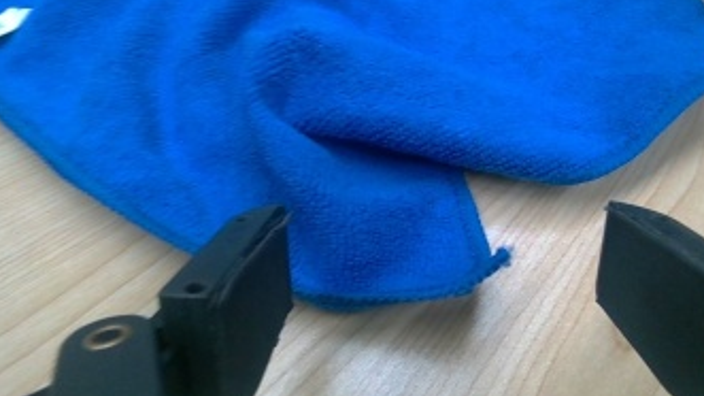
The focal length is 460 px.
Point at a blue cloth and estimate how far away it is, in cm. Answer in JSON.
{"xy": [222, 84], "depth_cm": 18.1}
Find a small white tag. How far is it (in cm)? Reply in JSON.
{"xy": [5, 22], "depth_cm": 20.4}
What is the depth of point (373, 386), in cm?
12.0
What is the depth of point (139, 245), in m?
0.14
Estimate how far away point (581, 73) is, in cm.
18.5
